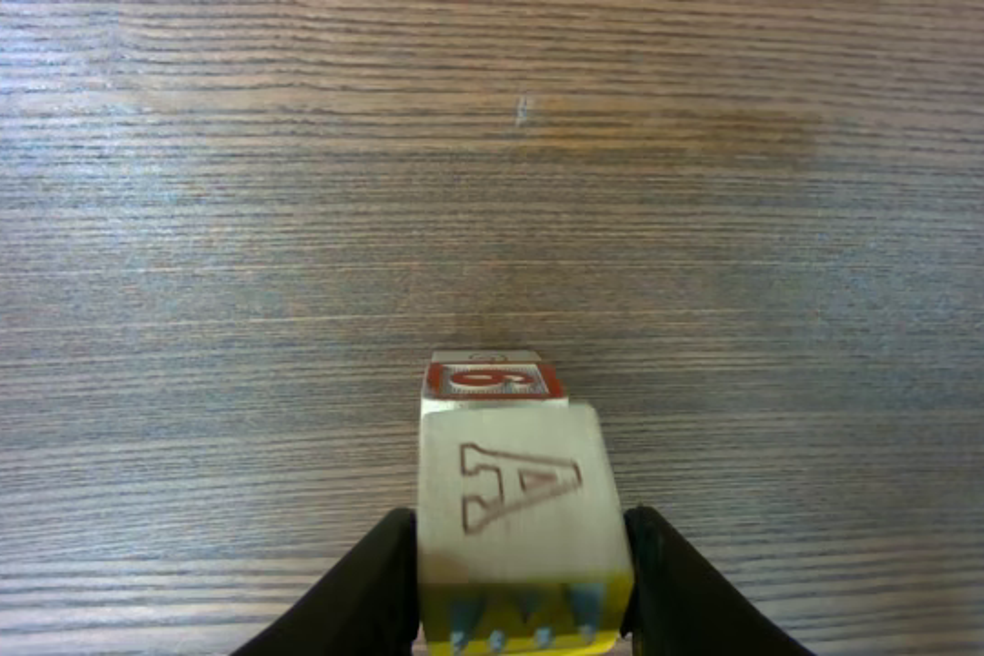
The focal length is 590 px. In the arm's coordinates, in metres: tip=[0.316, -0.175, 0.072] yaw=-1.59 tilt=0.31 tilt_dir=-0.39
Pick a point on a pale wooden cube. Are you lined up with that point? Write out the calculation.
Pale wooden cube: at (523, 558)
Where the gripper would land: (521, 538)
Gap right in the picture: about -0.001 m
Gap up in the picture: about 0.005 m (as if seen from straight overhead; perspective puts the point's pixel below the landing spot)
Picture right, in the arm's axes = (cos(yaw), sin(yaw)) = (cos(-1.59), sin(-1.59)) = (-0.019, -1.000)
Picture up, in the arm's axes = (-sin(yaw), cos(yaw)) = (1.000, -0.019)
Move = gap right * picture right + gap up * picture up = -0.001 * (-0.019, -1.000) + 0.005 * (1.000, -0.019) = (0.005, 0.001) m
Target = tip + move = (0.316, -0.175) + (0.005, 0.001) = (0.321, -0.174) m
Distance to move = sqrt(0.005^2 + 0.001^2) = 0.005 m
Lined up (within 0.02 m)? 0.005 < 0.02, so yes
